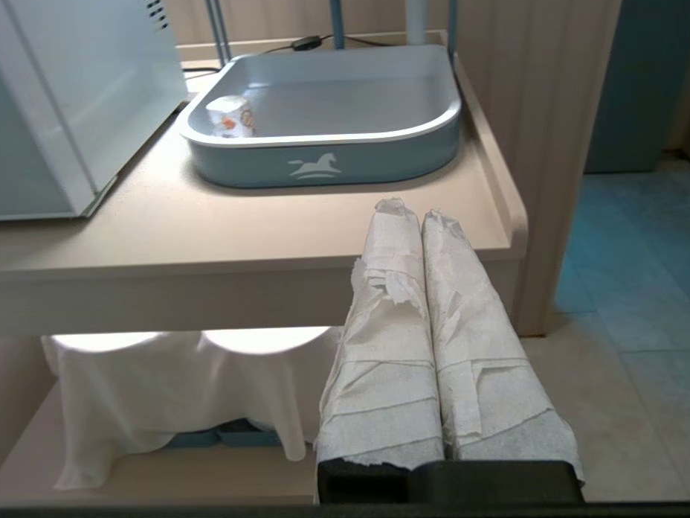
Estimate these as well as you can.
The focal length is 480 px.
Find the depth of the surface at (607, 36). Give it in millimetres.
933 mm.
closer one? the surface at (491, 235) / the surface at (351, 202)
The surface at (491, 235).
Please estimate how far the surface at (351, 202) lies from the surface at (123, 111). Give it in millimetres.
318 mm.
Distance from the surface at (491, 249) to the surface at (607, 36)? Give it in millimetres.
761 mm.
